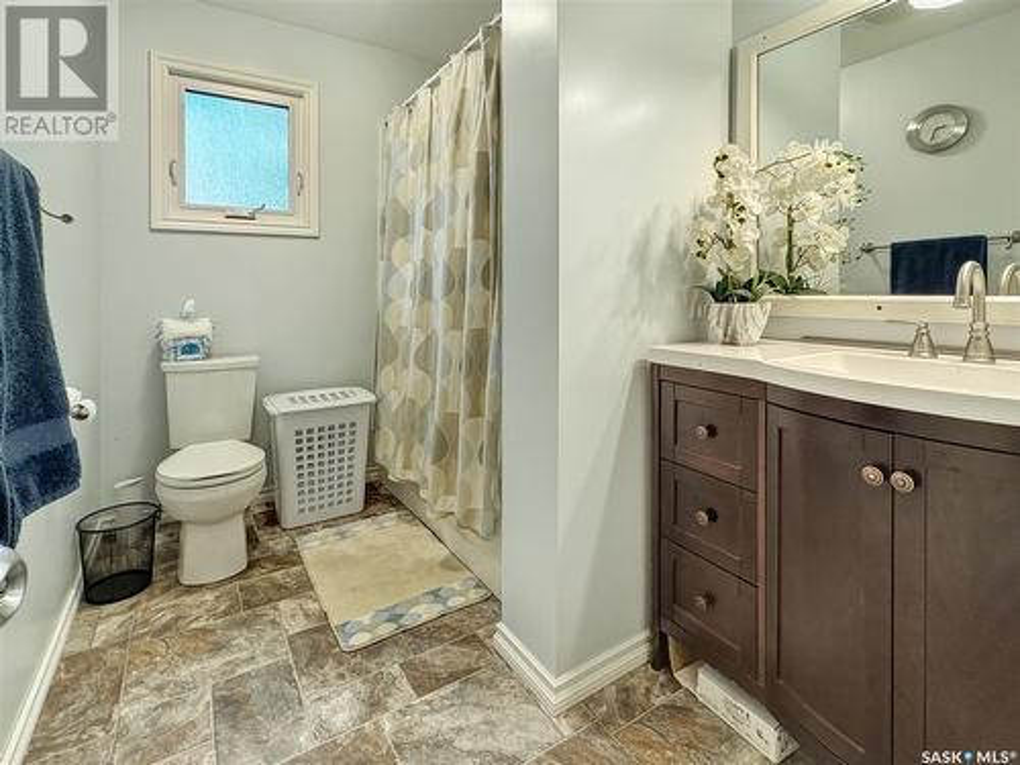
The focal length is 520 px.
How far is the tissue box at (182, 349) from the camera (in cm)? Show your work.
Opposite edges: (160, 350), (211, 347)
Actual size ≈ 22.5 cm
Size in pixels = √((211 − 160)² + (350 − 347)²) = 51 px
Distance from the camera = focal length × actual size / size in pixels = 520 × 22.5 / 51 = 229.4 cm
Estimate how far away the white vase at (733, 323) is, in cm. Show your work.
Opposite edges: (705, 325), (767, 323)
Actual size ≈ 17.6 cm
Size in pixels = √((767 − 705)² + (325 − 323)²) = 62 px
Distance from the camera = focal length × actual size / size in pixels = 520 × 17.6 / 62 = 147.6 cm
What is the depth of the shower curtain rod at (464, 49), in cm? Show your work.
Opposite edges: (404, 106), (501, 14)
Actual size ≈ 43.2 cm
Size in pixels = √((501 − 404)² + (106 − 14)²) = 134 px
Distance from the camera = focal length × actual size / size in pixels = 520 × 43.2 / 134 = 167.6 cm
